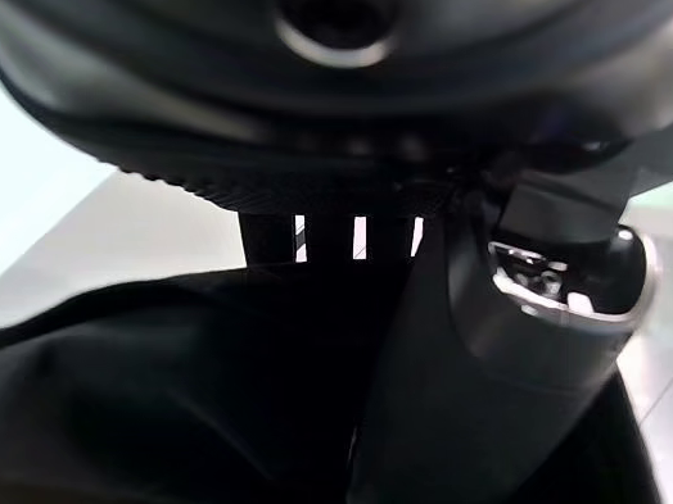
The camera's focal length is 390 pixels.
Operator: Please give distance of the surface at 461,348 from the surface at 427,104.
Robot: 1.6 inches
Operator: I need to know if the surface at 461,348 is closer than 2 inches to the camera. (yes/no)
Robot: no
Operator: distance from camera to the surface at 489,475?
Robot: 2.7 inches
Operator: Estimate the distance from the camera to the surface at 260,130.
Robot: 2.6 inches
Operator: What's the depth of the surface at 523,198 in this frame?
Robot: 2.6 inches
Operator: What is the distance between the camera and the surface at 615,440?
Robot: 2.3 inches
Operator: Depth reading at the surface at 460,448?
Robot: 2.8 inches
